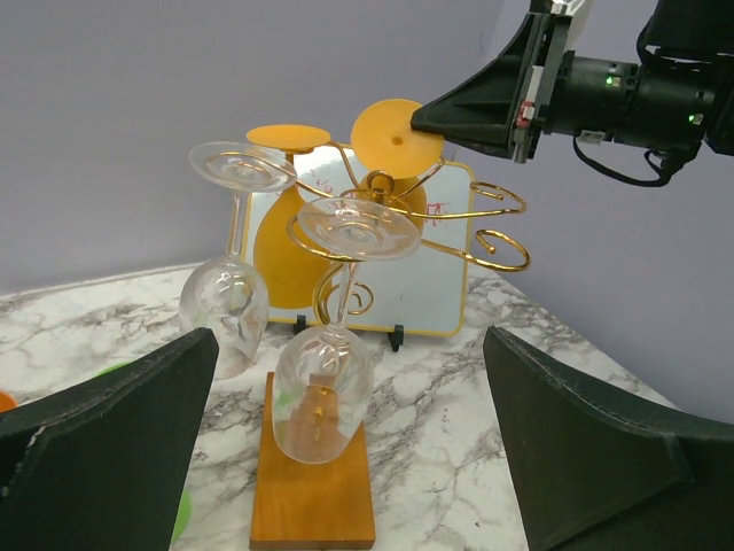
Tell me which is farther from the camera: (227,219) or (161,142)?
(227,219)

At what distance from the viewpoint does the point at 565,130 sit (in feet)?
1.110

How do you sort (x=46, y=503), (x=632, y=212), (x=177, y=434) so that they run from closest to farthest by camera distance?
(x=46, y=503) → (x=177, y=434) → (x=632, y=212)

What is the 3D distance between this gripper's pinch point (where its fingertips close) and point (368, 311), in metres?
0.540

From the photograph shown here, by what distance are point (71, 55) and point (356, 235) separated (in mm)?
508

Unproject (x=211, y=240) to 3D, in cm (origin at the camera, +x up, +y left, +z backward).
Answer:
(7.1, 27.8, -78.2)

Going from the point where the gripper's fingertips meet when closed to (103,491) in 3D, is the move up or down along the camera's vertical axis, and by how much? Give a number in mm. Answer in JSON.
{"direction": "down", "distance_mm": 22}

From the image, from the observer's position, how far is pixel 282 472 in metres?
0.470

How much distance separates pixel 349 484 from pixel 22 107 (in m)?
0.572

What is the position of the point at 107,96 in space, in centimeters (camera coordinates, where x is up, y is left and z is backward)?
(23.4, 33.5, -56.5)

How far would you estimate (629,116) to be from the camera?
31.6cm

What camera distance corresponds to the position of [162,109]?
2.006 feet

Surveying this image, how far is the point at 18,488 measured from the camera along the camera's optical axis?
66mm

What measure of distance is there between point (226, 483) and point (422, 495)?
0.706 feet

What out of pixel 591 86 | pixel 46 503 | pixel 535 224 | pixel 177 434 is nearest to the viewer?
pixel 46 503

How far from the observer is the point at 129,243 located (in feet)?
2.289

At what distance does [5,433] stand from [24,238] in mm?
683

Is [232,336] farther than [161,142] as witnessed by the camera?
No

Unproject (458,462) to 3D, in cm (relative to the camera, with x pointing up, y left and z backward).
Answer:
(-22.3, -10.8, -55.1)

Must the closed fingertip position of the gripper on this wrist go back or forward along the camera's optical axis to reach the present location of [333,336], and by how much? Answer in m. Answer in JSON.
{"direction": "forward", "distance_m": 0.154}

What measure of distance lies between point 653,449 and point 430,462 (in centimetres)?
52.0

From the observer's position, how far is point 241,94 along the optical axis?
665 mm

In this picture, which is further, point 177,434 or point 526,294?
point 526,294

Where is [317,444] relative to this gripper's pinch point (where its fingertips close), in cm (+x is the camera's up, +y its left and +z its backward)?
(-9.8, 3.2, -17.2)

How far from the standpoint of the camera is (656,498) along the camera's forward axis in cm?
6.1

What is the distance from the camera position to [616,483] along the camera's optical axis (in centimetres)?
7.1

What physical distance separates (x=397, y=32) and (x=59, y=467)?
831mm
